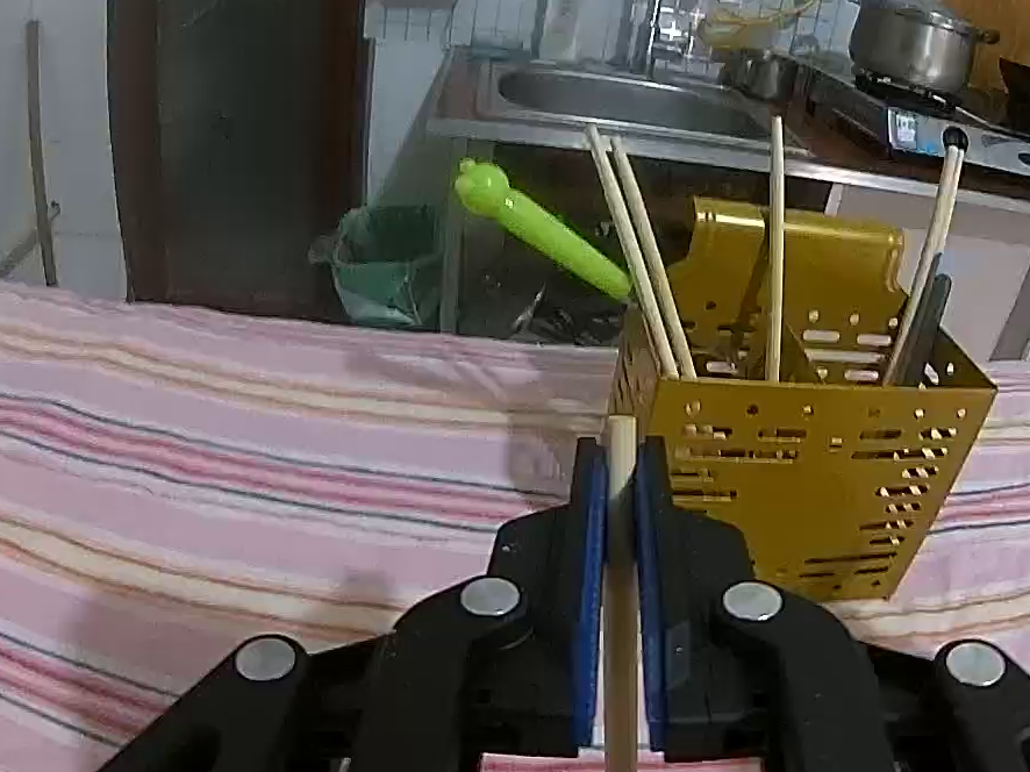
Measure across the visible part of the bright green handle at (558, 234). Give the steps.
Real size ≈ 7.7 cm
Edges: (458, 172), (628, 277)
Apparent size = √((628 - 458)² + (277 - 172)²) = 200 px
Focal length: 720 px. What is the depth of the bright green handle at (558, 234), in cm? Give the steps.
Distance = focal length × real size / apparent size = 720 × 7.7 / 200 = 27.7 cm
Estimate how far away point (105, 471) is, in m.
0.28
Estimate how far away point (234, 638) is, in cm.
23.5
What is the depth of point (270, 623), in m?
0.25
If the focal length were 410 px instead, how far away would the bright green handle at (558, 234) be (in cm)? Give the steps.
Distance = focal length × real size / apparent size = 410 × 7.7 / 200 = 15.8 cm
